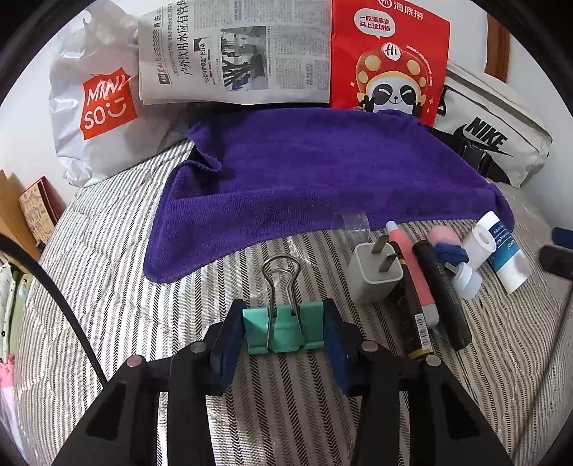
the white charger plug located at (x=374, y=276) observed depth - 110mm
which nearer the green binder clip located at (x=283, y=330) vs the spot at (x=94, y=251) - the green binder clip located at (x=283, y=330)
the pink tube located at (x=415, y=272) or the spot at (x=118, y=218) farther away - the spot at (x=118, y=218)
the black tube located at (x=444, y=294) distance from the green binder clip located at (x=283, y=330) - 104mm
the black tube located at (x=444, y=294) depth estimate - 111mm
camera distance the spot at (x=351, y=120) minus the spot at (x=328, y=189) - 137mm
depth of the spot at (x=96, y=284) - 134mm
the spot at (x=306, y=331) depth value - 107mm
